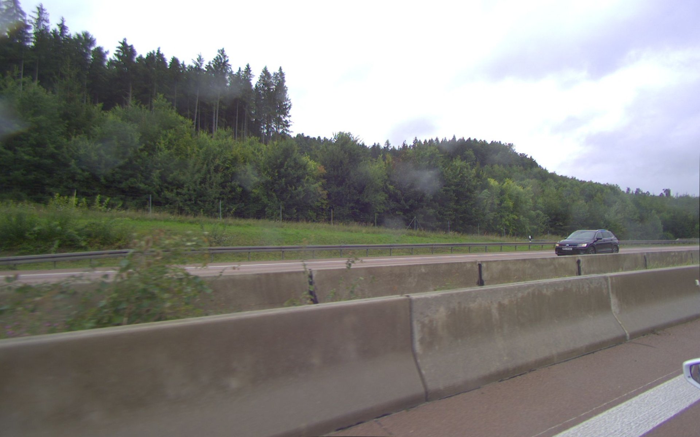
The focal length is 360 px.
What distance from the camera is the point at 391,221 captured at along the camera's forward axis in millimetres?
42282

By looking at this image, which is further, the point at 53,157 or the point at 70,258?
the point at 53,157

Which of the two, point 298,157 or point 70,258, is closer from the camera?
point 70,258

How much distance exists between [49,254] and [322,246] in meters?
13.4

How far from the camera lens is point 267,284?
15.6 ft

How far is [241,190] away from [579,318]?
3370 cm

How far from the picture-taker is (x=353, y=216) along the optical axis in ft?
136

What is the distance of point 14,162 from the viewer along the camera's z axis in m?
25.8

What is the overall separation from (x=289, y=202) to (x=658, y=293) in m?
33.0

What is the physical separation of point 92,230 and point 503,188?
51.8 meters

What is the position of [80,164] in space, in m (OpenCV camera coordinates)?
(-21.36, -4.30, 28.13)

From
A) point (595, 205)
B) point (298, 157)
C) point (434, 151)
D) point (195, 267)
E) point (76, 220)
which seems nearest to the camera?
point (195, 267)

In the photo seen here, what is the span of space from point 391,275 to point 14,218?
908 inches

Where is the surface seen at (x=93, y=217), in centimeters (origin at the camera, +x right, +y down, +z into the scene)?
(-1519, -18, 2103)

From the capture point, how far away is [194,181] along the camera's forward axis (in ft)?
107

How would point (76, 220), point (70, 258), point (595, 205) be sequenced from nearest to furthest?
point (70, 258)
point (76, 220)
point (595, 205)

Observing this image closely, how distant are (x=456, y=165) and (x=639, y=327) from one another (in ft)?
151

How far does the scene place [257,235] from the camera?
26626 mm

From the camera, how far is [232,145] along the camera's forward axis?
114 feet

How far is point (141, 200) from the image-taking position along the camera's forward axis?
30.3m

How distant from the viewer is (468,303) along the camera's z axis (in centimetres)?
355

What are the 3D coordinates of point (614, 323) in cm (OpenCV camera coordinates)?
(354, 134, 486)

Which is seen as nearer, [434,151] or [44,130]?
[44,130]
